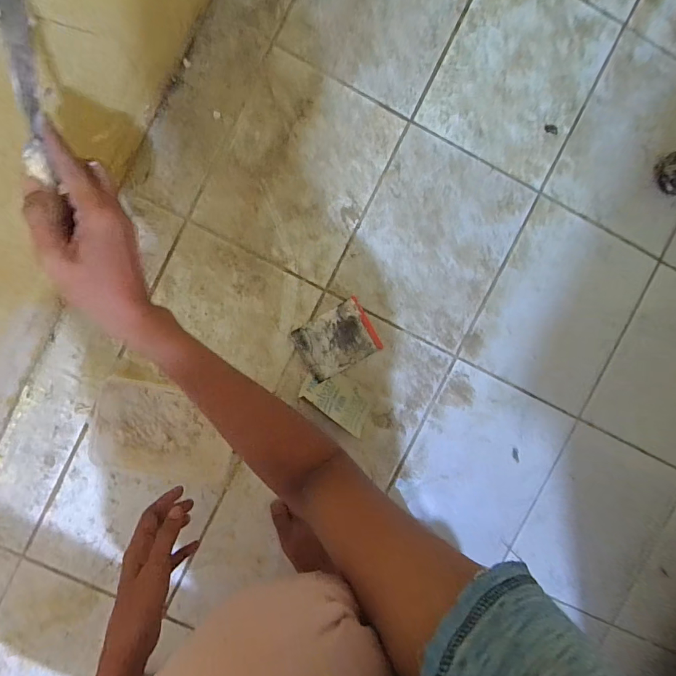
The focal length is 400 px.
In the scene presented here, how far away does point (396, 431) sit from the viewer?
1.775 ft

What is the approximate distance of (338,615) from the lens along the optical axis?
0.23m

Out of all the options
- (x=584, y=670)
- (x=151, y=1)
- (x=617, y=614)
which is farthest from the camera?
(x=617, y=614)

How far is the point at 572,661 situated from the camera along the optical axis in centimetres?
18.0

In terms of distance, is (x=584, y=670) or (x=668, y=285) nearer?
(x=584, y=670)

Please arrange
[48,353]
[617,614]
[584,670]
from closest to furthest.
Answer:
1. [584,670]
2. [48,353]
3. [617,614]

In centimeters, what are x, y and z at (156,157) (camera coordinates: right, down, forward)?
(-23.1, -22.8, 50.4)

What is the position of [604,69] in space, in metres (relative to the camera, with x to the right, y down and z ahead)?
(0.363, -0.365, 0.545)

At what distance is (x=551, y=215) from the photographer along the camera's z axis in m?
0.54

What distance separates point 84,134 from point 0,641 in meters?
0.65

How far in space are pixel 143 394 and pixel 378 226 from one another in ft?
1.25

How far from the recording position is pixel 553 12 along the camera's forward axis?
53.7 centimetres

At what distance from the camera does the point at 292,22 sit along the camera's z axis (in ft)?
1.66

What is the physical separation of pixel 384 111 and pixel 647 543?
0.74 metres

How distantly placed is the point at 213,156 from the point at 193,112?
5.9cm

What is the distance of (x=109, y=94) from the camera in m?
0.41

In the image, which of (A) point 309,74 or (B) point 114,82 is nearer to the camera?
(B) point 114,82

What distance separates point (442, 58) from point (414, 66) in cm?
4.1

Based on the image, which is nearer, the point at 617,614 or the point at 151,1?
the point at 151,1

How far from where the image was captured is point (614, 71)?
543 millimetres

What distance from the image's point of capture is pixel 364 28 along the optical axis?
1.684 ft

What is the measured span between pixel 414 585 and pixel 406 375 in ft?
1.02

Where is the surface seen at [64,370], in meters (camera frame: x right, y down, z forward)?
(-0.353, 0.043, 0.510)
